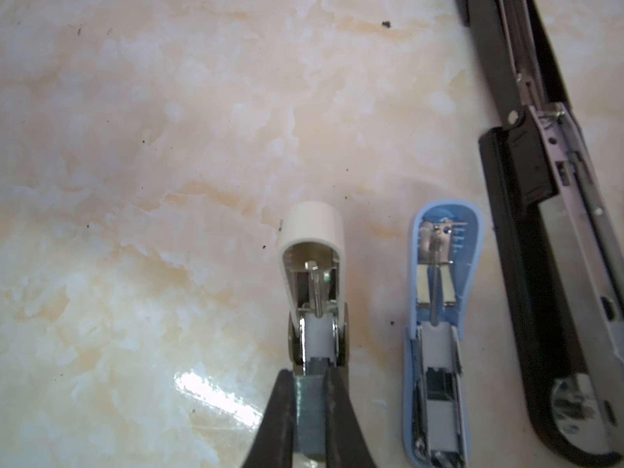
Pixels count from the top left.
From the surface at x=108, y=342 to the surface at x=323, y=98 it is 7.4 inches.
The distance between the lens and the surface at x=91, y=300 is 6.0 inches.
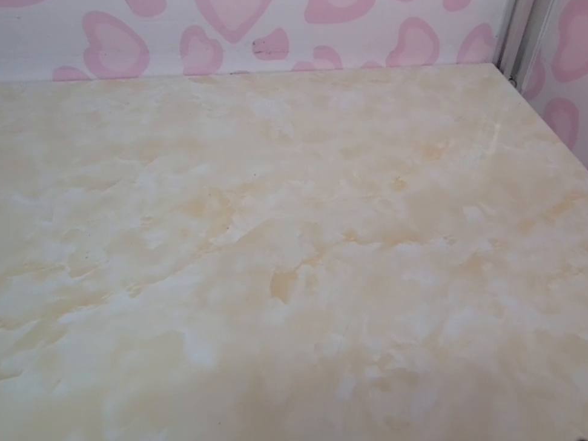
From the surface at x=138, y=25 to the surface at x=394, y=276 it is 13.2 inches.
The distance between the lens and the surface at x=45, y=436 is 7.4 inches.
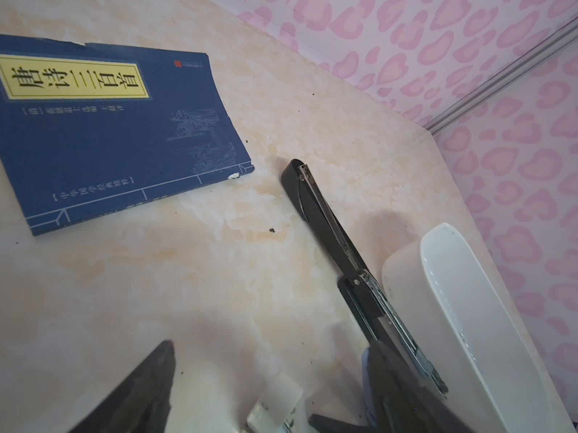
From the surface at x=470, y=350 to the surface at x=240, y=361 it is 15.1 inches.
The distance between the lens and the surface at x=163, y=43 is 10.4 inches.
